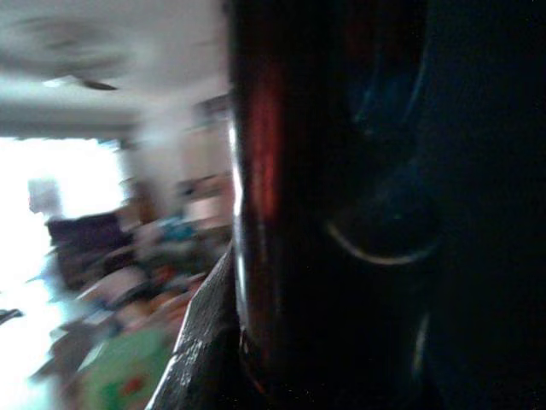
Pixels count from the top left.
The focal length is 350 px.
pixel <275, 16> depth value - 6.6 cm.
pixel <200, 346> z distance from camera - 6.0 cm.
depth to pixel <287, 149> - 7.1 cm.
